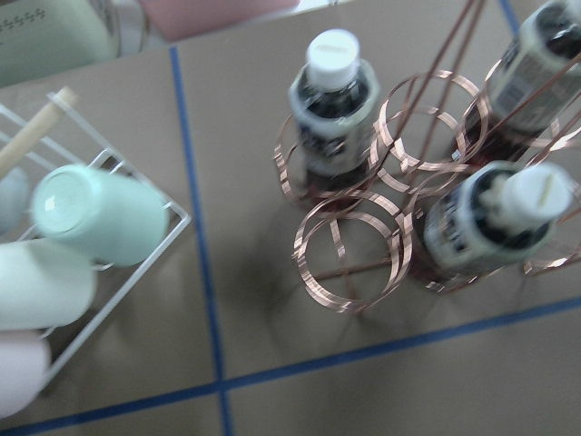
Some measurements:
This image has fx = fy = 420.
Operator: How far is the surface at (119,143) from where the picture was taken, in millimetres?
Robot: 492
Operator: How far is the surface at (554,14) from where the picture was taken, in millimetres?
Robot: 280
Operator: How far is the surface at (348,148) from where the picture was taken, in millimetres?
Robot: 307
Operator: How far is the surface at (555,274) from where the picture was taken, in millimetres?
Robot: 417
